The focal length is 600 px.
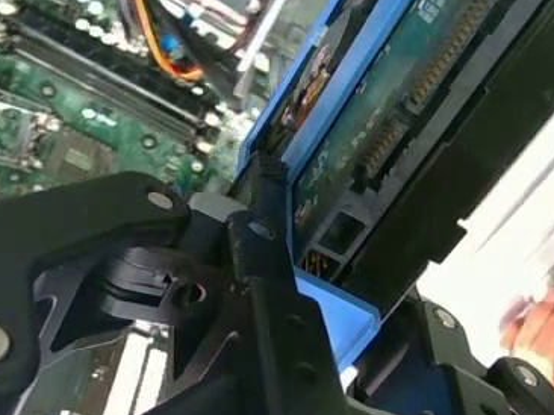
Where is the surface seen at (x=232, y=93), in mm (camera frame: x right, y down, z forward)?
(-26, -66, 353)

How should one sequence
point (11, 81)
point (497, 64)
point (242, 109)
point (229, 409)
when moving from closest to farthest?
point (229, 409) < point (497, 64) < point (242, 109) < point (11, 81)

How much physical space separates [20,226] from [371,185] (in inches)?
2.66

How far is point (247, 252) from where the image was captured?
116 mm

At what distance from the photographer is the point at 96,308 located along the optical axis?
106 millimetres

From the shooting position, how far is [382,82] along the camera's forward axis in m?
0.132

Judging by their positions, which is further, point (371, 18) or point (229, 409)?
point (371, 18)

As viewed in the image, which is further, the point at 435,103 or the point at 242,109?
the point at 242,109

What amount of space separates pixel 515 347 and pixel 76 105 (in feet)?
1.319

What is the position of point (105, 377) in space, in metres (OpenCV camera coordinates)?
(-0.133, 0.132, 0.457)

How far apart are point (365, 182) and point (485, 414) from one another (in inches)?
2.01

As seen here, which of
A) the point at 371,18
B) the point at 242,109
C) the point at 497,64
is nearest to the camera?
the point at 497,64

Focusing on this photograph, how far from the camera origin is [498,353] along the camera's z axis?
0.561m

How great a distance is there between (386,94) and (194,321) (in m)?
0.060

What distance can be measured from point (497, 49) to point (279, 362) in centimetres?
7.0

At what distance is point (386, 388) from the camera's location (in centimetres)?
12.4

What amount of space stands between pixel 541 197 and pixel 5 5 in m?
0.410

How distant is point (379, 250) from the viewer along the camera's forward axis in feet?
0.417

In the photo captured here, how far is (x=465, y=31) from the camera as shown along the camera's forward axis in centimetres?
11.1

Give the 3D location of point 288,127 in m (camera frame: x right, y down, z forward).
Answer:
(0.004, -0.024, 0.188)

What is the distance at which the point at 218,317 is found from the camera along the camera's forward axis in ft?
0.353

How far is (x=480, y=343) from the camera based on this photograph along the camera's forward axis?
55.3 centimetres
